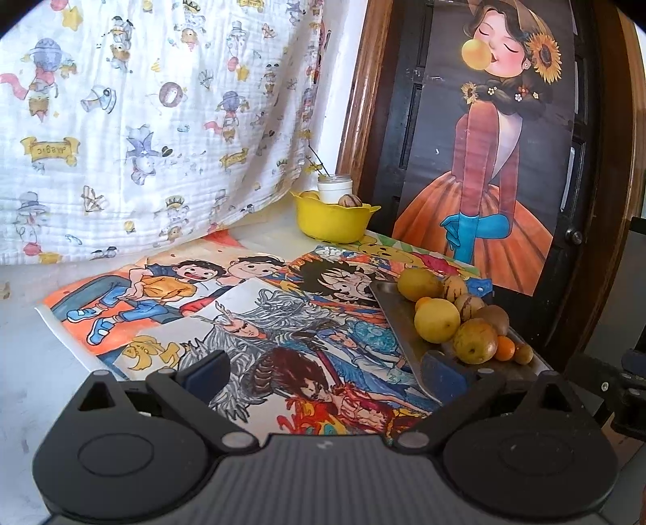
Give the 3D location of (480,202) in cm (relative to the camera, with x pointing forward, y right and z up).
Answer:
(90.5, 53.3, 26.3)

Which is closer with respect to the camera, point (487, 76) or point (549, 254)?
point (487, 76)

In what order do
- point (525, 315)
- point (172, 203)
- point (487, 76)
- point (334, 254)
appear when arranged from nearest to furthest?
1. point (172, 203)
2. point (334, 254)
3. point (487, 76)
4. point (525, 315)

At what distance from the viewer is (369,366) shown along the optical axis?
11.03 inches

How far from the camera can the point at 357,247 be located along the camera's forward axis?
723mm

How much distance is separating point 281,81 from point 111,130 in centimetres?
36.1

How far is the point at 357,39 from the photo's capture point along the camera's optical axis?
0.669 m

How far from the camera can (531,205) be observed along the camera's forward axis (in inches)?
33.41

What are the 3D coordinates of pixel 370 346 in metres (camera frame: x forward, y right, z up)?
(0.313, 0.049, -0.071)

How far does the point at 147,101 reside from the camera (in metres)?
0.261

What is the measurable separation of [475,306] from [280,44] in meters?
0.552

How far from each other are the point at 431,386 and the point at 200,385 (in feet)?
0.304

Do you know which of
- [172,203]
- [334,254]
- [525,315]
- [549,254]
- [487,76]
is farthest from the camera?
[525,315]

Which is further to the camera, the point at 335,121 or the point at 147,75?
the point at 335,121

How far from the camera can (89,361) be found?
0.189m

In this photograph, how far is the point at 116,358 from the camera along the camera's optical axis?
0.183m

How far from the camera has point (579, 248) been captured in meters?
0.813

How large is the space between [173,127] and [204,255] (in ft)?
0.724

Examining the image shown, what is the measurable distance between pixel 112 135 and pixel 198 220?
0.203 m

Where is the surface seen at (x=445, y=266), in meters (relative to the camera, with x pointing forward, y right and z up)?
(0.703, 0.300, 0.032)

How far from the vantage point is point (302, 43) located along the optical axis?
0.515 meters

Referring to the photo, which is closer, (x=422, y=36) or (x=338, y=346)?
(x=338, y=346)

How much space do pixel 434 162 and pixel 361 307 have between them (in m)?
0.743
